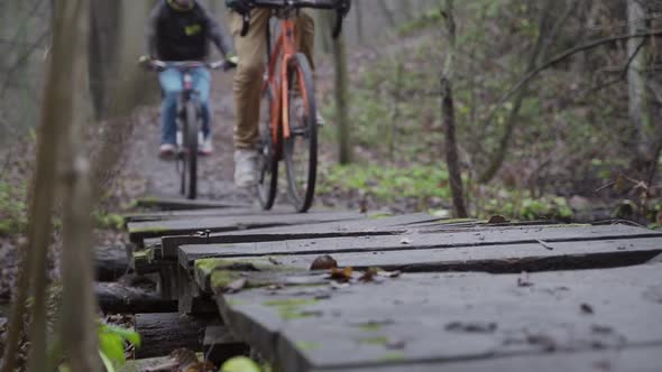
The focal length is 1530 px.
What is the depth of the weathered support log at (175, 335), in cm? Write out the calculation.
Endpoints: (133, 325), (207, 322)
Physical size ≈ 32.2 cm
Size in pixels = √((207 - 133)² + (325 - 322)²) = 74 px
Depth = focal length × physical size / size in pixels = 1530 × 32.2 / 74 = 665.8 cm
